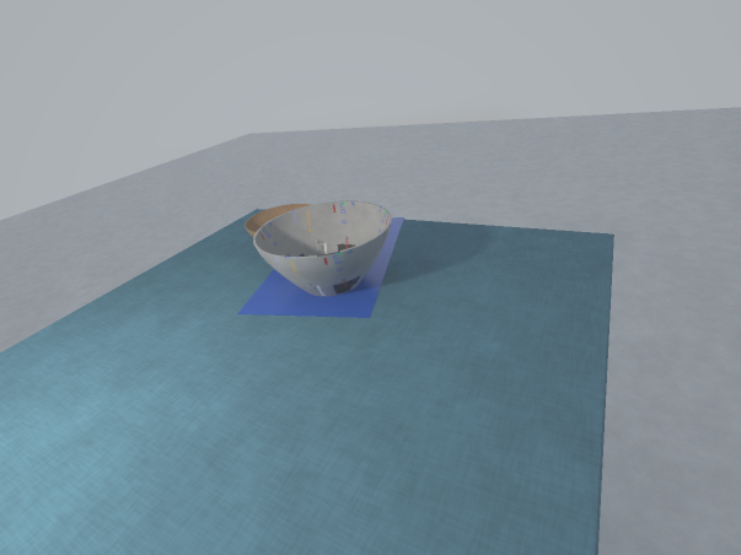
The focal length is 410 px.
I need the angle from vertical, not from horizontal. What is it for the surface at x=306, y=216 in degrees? 22 deg.
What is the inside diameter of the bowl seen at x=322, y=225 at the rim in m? 0.205 m.
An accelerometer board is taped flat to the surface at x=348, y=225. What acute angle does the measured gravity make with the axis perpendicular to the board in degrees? 60 deg.
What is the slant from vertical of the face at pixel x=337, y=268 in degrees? 27 deg.
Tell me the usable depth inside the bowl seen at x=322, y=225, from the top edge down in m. 0.091 m.
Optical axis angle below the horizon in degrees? 30 deg.
